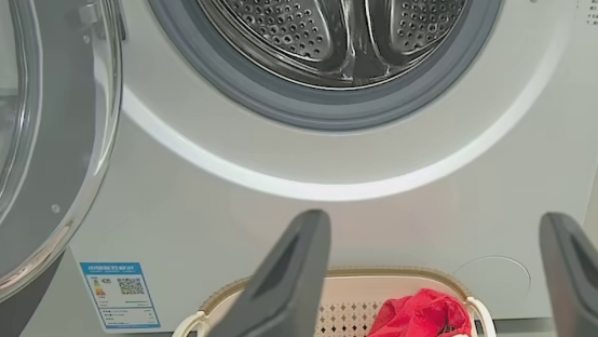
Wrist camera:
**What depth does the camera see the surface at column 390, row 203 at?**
55.4 cm.

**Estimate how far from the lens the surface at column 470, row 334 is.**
48.0 cm.

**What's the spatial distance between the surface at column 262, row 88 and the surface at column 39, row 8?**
19.6 cm.

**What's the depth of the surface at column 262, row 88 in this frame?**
52.4 cm.

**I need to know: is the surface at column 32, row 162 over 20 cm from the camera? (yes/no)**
Yes.

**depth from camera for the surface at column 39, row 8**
37.7 cm.

